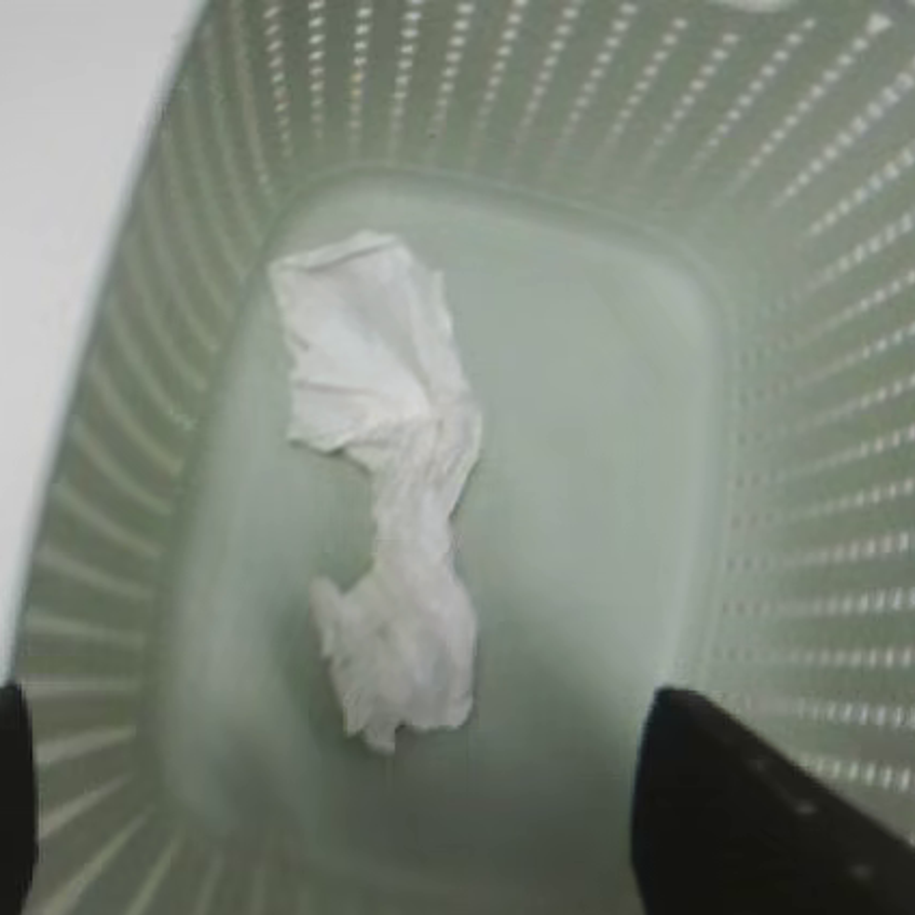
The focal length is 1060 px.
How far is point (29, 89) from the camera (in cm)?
28.1
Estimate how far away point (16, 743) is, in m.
0.112
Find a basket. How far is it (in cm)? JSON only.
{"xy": [704, 221], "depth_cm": 26.4}
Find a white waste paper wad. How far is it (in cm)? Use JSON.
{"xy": [378, 383], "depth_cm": 25.8}
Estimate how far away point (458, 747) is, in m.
0.249
